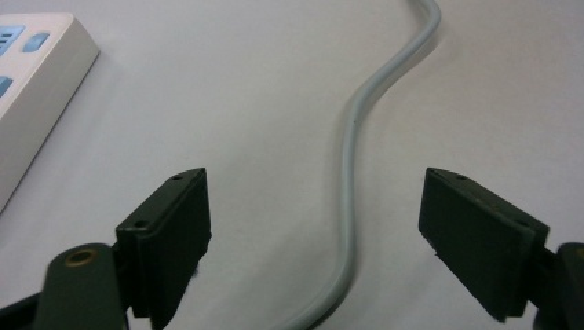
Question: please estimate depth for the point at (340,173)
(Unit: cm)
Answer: about 16 centimetres

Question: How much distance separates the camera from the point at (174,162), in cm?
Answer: about 17 centimetres

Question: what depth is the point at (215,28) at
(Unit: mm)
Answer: about 230 millimetres

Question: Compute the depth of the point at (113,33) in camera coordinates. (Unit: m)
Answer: about 0.24 metres

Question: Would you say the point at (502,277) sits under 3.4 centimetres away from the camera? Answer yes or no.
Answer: no

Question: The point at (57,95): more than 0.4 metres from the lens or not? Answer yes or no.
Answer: no

